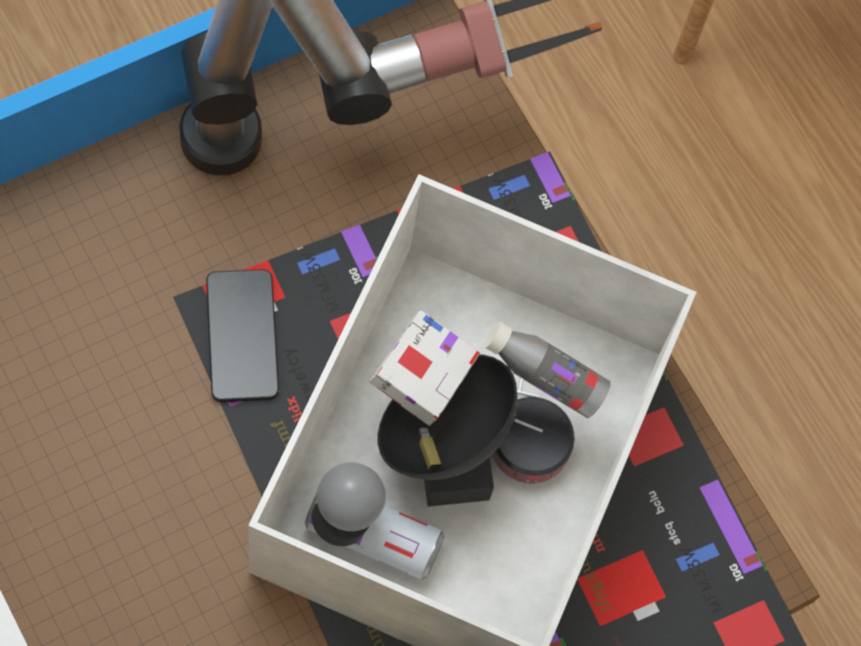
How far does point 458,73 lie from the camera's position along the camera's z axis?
239.3cm

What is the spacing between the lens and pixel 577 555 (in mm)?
2092

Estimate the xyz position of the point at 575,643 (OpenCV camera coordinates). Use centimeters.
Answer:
(14.5, 32.2, 216.4)

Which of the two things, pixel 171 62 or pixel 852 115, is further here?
pixel 852 115

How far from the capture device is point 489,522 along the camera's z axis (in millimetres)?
2201

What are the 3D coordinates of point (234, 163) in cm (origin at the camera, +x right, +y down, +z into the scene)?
(-21.0, -17.0, 230.0)

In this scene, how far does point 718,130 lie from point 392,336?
3.612 feet

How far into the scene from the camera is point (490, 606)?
7.116 feet

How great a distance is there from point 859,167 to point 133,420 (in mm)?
1413

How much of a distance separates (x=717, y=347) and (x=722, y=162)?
296 mm

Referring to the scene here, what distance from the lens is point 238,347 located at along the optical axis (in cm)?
224.5

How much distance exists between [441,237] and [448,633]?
432 mm

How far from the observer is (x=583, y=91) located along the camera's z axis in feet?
10.577

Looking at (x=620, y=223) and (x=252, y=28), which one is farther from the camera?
(x=620, y=223)

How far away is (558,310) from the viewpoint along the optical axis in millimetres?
2290

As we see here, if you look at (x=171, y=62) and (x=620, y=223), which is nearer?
(x=171, y=62)

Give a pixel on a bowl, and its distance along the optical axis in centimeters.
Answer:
(456, 426), 216.9 centimeters

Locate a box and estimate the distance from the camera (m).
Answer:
(425, 367), 2.124 m

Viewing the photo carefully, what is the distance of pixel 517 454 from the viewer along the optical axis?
2.193 metres
